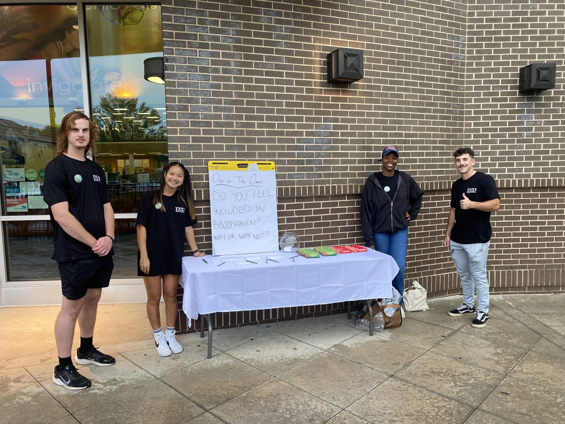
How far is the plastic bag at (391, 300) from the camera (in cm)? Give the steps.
Edge pixels: (399, 292), (386, 314)
Actual span ~ 28.9 cm
Apparent span = sqrt((399 - 386)**2 + (314 - 292)**2) = 26 px
Focal length ~ 390 px
Distance from the camera = focal length * actual span / apparent span = 390 * 28.9 / 26 = 433.5 cm
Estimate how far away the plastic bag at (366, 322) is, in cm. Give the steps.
Edge pixels: (355, 327), (383, 318)
Actual span ~ 33.8 cm
Apparent span = sqrt((383 - 355)**2 + (327 - 318)**2) = 29 px
Distance from the camera = focal length * actual span / apparent span = 390 * 33.8 / 29 = 454.6 cm
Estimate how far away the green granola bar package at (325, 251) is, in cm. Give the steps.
Edge pixels: (313, 248), (337, 254)
Actual span ~ 27.0 cm
Apparent span = sqrt((337 - 313)**2 + (254 - 248)**2) = 25 px
Distance from the camera = focal length * actual span / apparent span = 390 * 27.0 / 25 = 421.2 cm
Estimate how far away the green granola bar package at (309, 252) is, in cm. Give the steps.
Edge pixels: (298, 253), (318, 253)
Actual span ~ 22.6 cm
Apparent span = 318 - 298 = 20 px
Distance from the camera = focal length * actual span / apparent span = 390 * 22.6 / 20 = 440.7 cm
